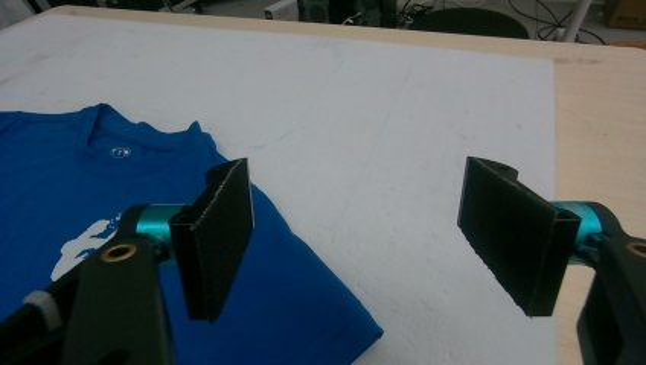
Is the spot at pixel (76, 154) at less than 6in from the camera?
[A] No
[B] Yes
A
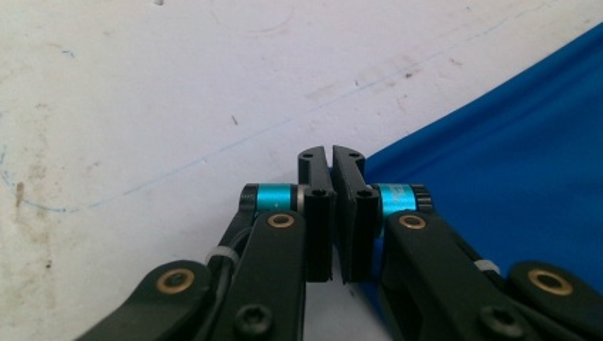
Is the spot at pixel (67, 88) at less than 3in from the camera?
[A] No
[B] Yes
A
